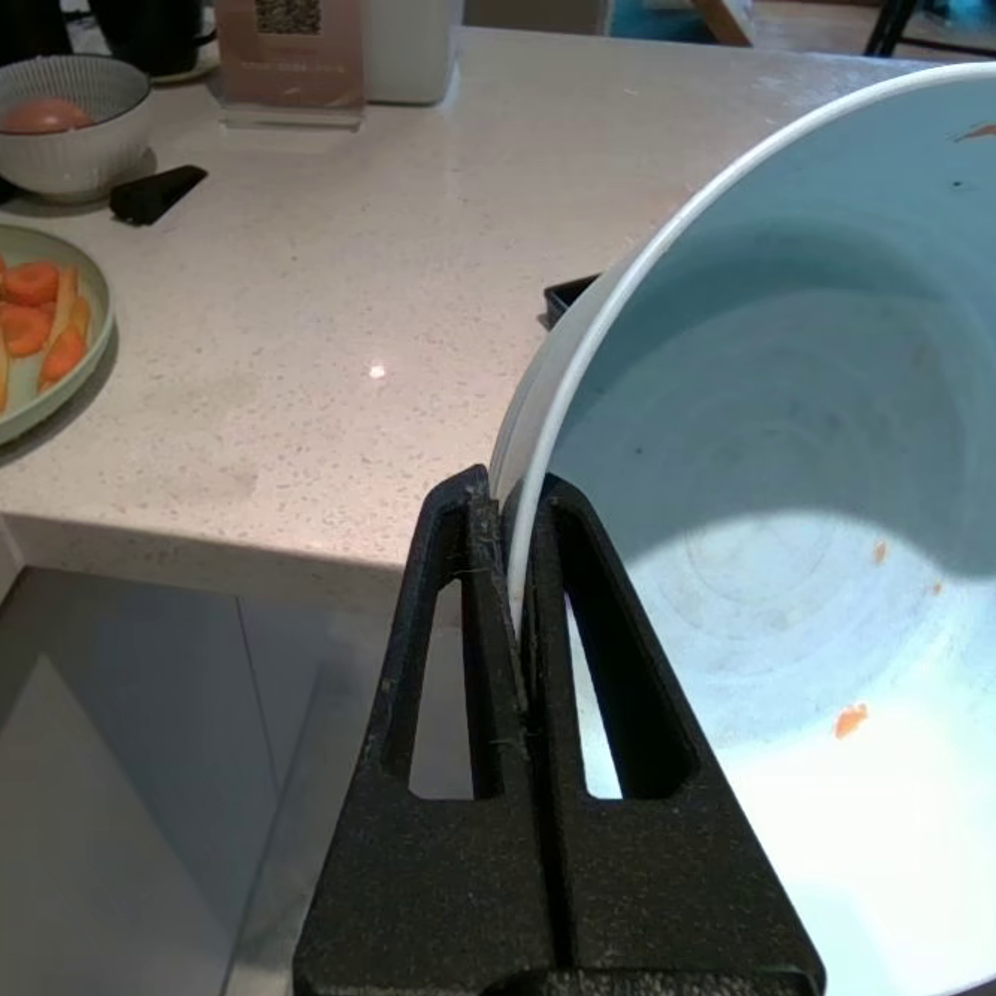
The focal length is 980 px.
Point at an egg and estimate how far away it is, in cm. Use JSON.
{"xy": [44, 114], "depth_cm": 57.9}
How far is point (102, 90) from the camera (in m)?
0.600
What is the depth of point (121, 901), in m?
0.672
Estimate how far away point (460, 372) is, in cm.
48.7
